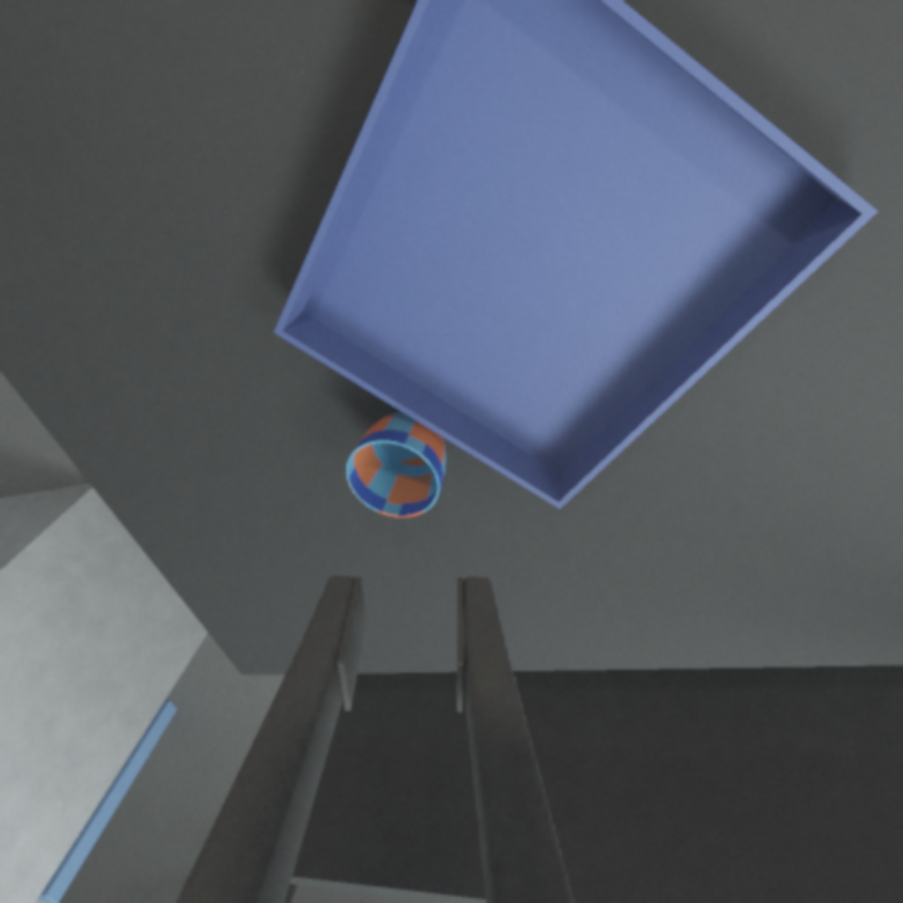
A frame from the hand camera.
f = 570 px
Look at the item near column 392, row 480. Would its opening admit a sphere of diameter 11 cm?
no
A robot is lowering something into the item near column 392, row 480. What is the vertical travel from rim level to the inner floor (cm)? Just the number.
4
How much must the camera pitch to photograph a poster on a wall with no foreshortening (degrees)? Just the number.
53
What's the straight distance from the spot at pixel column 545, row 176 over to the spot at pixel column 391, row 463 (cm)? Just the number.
20
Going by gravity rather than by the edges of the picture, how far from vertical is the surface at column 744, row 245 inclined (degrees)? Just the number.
90
